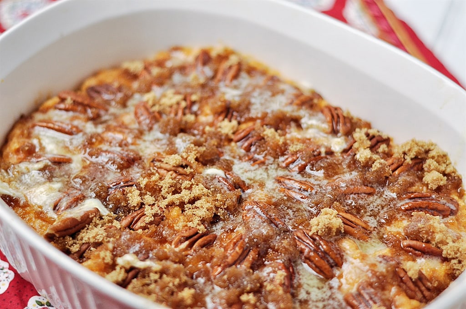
[request] Can you estimate how long the pecan half near 430,204 is?
A) 10.3 cm
B) 5.6 cm
C) 3.0 cm
[reply] C
[request] Give the depth of the pecan half near 430,204 relative to the camera.
A) 8.1 cm
B) 79.3 cm
C) 37.1 cm
D) 17.3 cm
[reply] C
